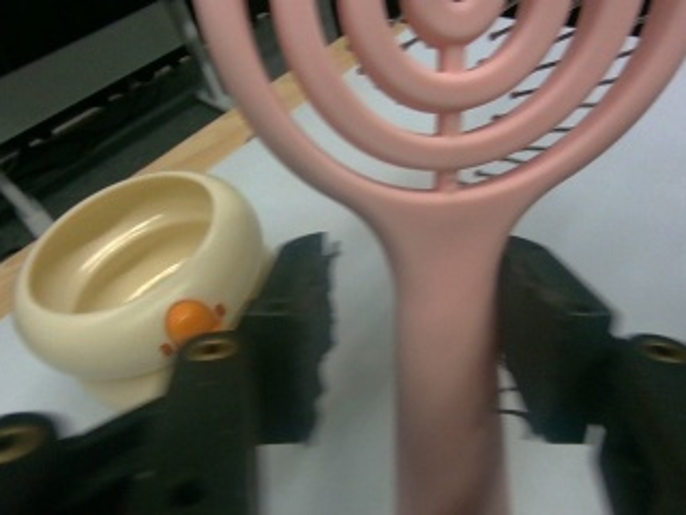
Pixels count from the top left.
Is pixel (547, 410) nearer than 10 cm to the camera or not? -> yes
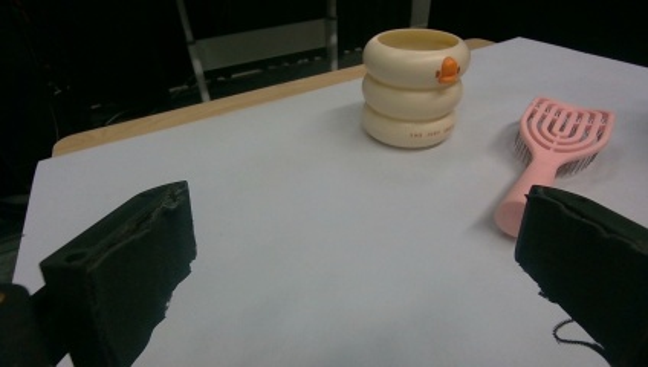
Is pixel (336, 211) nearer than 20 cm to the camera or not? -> no
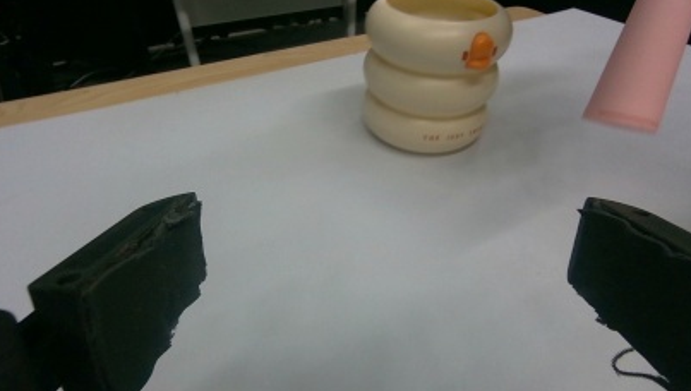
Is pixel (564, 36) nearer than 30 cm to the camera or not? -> no
